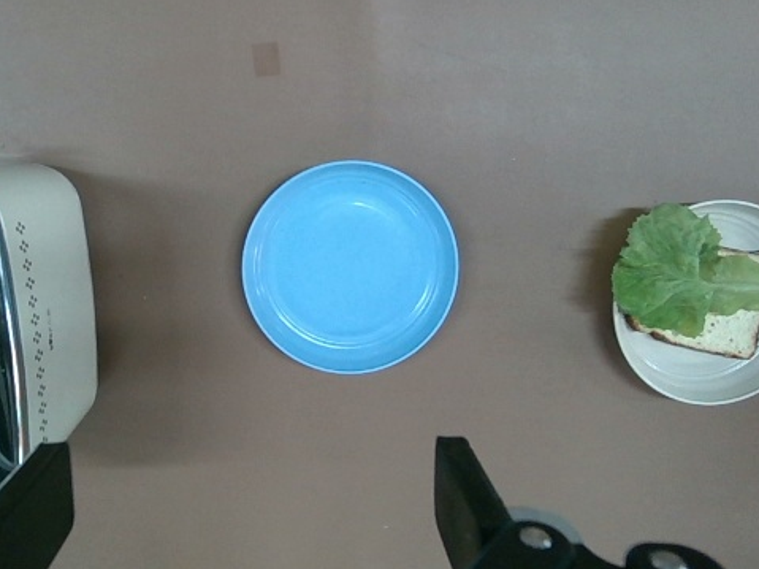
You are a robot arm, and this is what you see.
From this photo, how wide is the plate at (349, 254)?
0.199 metres

